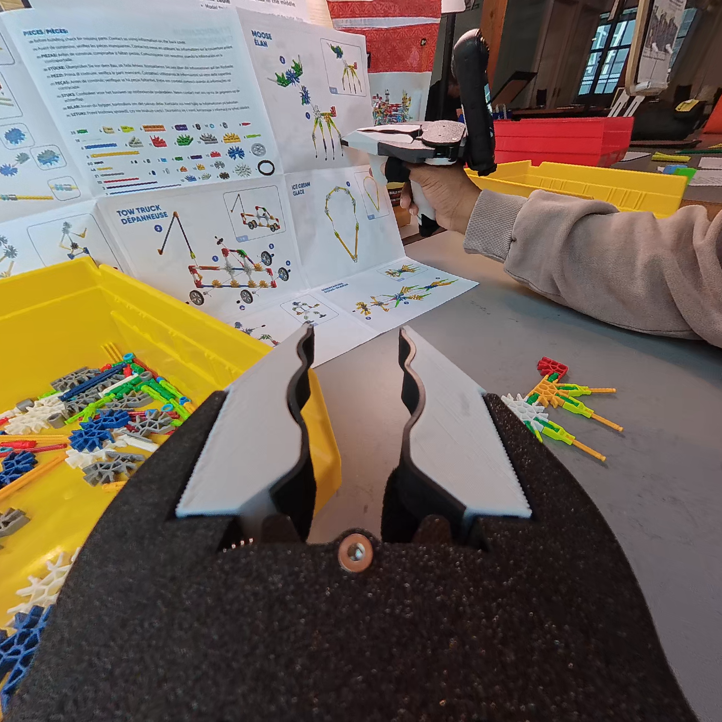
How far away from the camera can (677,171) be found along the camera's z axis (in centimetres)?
58.9

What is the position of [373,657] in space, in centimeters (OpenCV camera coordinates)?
(0.2, 4.0, 4.1)

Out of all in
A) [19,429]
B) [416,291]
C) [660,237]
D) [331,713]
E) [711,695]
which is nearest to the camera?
[331,713]

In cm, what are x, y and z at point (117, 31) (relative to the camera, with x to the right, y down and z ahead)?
(-21.5, -29.0, 26.7)

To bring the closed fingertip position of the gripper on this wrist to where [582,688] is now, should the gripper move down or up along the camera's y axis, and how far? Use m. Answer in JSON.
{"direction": "down", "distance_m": 0.056}

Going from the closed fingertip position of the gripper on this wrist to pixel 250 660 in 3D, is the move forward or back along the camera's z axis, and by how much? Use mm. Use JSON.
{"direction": "back", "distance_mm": 112}

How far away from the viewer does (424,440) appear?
79mm

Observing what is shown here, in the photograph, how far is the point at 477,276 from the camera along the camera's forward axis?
450mm

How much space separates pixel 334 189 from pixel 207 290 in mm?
221

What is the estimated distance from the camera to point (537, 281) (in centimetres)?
36.4

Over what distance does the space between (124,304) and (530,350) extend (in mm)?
379

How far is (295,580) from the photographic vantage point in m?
0.049

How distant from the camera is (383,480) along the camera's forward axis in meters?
0.206

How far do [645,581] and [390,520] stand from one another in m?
0.133

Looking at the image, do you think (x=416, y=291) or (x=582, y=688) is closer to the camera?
(x=582, y=688)

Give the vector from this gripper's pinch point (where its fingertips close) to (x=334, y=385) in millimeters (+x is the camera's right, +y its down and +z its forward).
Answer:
(-24, 37, 128)

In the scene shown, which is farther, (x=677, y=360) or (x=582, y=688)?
(x=677, y=360)

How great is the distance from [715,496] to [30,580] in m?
0.395

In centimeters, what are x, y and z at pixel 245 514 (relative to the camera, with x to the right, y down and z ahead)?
(-2.4, 3.2, 6.2)

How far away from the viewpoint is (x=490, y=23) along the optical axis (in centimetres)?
305.7

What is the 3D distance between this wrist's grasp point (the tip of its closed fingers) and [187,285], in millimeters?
278

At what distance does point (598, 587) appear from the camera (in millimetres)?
52

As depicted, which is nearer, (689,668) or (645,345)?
(689,668)

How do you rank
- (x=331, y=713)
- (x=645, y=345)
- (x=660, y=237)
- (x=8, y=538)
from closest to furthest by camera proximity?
1. (x=331, y=713)
2. (x=8, y=538)
3. (x=660, y=237)
4. (x=645, y=345)

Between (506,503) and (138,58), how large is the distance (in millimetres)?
439

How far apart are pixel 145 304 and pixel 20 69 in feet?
0.735

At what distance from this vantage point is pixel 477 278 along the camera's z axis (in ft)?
1.466
